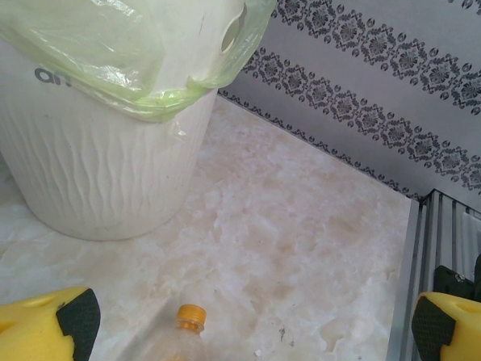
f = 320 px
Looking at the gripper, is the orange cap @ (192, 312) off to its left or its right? Left.
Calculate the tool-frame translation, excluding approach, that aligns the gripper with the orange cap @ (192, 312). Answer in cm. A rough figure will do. 6 centimeters to the left; 18 centimeters down.
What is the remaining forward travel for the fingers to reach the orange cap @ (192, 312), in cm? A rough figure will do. About 17 centimeters.
